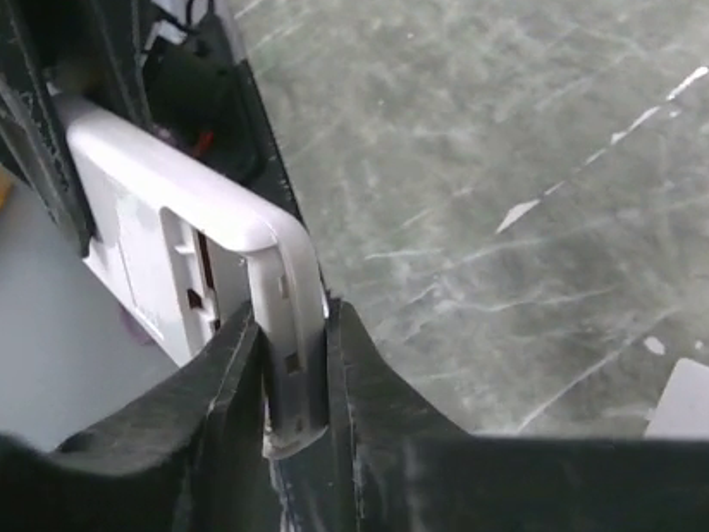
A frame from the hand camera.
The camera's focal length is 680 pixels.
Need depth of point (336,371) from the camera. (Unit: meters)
About 0.103m

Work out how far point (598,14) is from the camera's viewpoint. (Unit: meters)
About 0.321m

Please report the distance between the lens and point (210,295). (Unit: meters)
About 0.141m

